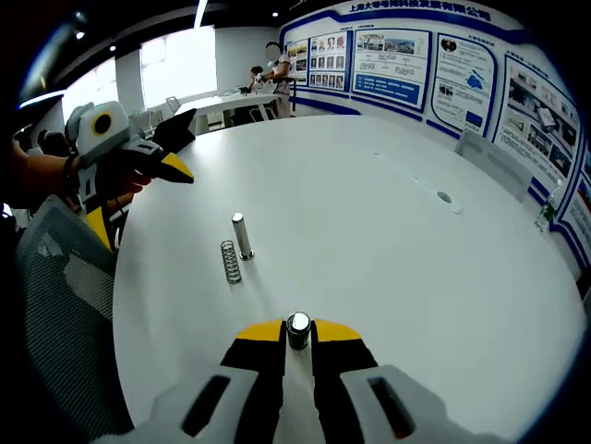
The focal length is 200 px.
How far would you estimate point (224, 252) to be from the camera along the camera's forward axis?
0.206m

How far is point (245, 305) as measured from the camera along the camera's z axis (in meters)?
0.171

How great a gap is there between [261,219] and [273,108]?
2508 millimetres

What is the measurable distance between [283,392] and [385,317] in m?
0.115

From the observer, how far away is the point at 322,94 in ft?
9.383

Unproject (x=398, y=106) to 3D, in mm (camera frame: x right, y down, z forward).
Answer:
(1196, -1463, 1791)

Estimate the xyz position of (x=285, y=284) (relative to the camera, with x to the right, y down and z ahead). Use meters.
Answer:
(-0.014, 0.056, 0.190)

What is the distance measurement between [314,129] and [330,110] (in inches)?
113.54

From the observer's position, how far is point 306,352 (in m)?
0.140

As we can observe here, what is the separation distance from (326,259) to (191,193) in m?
0.264

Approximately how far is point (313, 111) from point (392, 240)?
12.551 ft

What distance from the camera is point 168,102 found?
226.7 cm

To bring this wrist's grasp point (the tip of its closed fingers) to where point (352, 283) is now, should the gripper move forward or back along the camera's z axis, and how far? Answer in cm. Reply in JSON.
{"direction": "forward", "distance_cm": 6.6}

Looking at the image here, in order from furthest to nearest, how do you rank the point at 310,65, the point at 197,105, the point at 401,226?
the point at 310,65 > the point at 197,105 > the point at 401,226

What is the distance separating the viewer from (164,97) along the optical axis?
2.745 m

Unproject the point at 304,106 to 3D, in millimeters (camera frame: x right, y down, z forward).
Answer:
(103, -2522, 3490)

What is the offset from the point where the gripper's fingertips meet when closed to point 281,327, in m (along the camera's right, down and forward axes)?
(-0.013, -0.011, -0.036)

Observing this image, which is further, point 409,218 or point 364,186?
point 364,186

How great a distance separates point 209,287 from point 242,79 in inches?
193.91

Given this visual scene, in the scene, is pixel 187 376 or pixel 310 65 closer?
pixel 187 376

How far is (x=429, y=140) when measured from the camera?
711 mm

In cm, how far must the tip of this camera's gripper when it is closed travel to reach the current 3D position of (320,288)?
6.5

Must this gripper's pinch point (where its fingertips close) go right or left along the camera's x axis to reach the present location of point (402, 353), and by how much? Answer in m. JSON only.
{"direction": "right", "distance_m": 0.090}

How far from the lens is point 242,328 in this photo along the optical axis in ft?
0.504

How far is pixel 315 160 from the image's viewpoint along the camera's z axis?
1.329 ft

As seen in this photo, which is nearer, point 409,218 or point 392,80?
point 409,218

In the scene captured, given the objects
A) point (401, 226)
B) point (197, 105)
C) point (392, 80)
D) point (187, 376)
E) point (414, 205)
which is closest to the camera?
point (187, 376)
